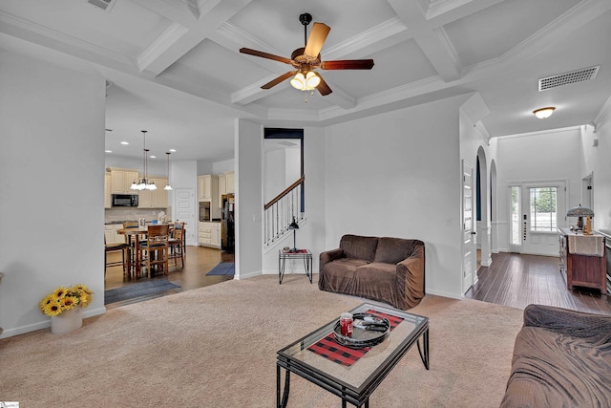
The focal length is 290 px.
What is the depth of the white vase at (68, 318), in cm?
300.4
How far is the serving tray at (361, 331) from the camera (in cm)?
200.4
